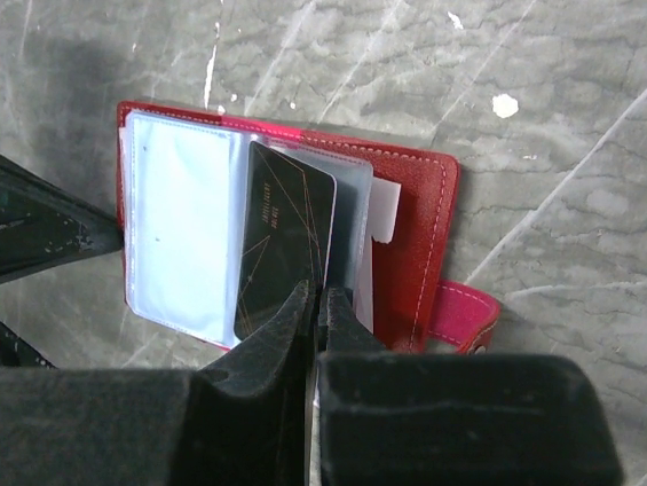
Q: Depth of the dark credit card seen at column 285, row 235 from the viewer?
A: 153 millimetres.
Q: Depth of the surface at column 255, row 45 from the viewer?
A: 172 millimetres.
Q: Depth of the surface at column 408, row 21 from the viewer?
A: 140 millimetres.
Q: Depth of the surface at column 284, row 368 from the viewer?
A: 80 millimetres.
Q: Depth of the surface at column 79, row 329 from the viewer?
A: 277 millimetres.
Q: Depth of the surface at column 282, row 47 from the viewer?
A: 166 millimetres.
